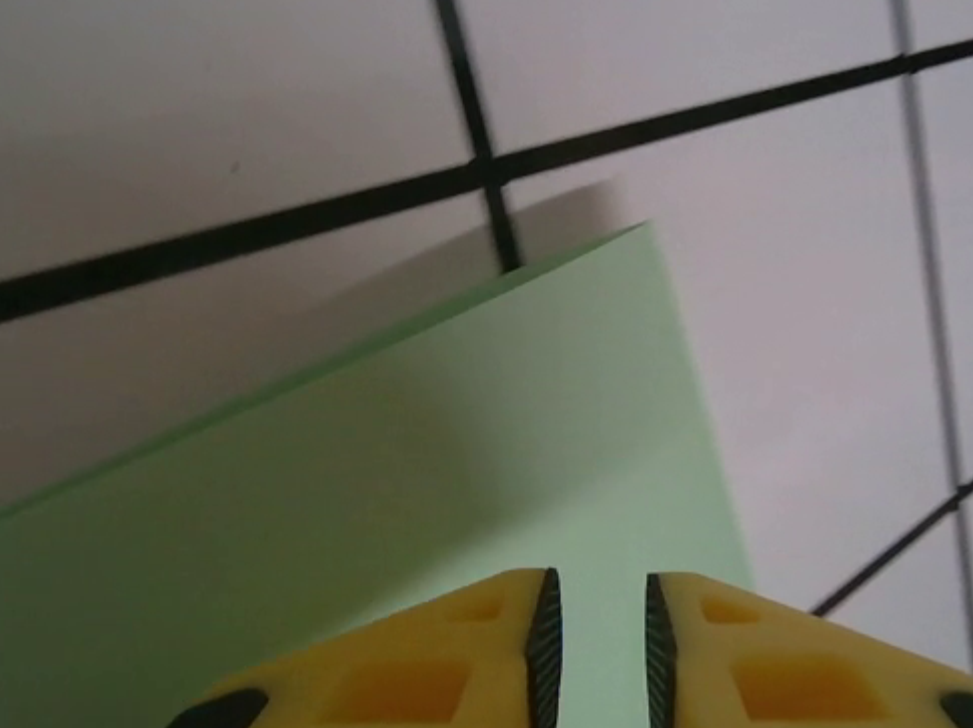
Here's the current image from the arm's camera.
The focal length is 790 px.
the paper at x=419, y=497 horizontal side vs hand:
Left
